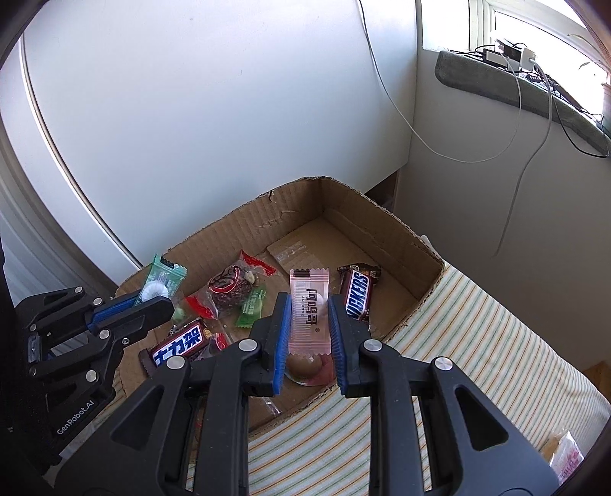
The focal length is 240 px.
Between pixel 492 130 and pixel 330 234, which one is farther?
pixel 492 130

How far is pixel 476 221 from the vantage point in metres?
0.461

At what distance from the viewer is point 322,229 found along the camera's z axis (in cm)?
26.4

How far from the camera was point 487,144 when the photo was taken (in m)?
0.345

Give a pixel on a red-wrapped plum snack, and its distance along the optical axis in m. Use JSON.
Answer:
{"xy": [229, 286], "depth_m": 0.192}

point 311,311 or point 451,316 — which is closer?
point 311,311

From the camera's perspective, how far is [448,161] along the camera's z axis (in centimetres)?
45.3

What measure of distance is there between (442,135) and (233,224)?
48.2 centimetres

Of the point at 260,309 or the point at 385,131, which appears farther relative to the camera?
the point at 385,131

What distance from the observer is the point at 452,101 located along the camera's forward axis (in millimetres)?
357

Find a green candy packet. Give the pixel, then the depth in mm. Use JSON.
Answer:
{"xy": [162, 281], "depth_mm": 127}

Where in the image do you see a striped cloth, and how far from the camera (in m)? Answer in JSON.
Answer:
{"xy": [477, 305], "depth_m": 0.182}

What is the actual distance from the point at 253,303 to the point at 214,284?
41 millimetres

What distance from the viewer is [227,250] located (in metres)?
0.229

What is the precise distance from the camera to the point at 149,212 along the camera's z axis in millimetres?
217

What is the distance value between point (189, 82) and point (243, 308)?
22.8 centimetres

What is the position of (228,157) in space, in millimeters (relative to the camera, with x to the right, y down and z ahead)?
(-93, -99, 252)

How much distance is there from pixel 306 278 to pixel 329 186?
0.135 metres

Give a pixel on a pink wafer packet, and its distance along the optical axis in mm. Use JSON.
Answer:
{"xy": [309, 305], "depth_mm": 122}

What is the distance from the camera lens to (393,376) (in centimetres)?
6.0

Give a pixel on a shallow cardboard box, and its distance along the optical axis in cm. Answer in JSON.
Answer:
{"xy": [401, 237], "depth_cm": 18.5}

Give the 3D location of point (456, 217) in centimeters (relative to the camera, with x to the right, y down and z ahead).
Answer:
(38.1, -6.0, 51.0)
